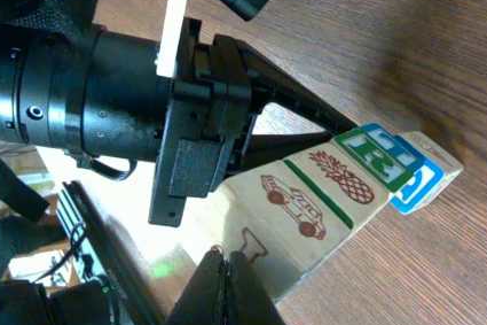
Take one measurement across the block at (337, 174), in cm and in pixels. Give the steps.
Real size: about 3.2 cm
Edge pixels: (314, 147), (372, 217)
Size in pixels = sqrt((372 - 314)^2 + (217 - 147)^2) = 91 px
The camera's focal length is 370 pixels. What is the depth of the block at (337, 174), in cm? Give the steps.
Distance = focal length * real size / size in pixels = 370 * 3.2 / 91 = 13.0 cm
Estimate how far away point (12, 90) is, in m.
0.143
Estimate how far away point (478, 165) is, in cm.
18.4
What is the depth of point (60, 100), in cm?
14.6
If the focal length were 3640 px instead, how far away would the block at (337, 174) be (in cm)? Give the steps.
Distance = focal length * real size / size in pixels = 3640 * 3.2 / 91 = 128.0 cm
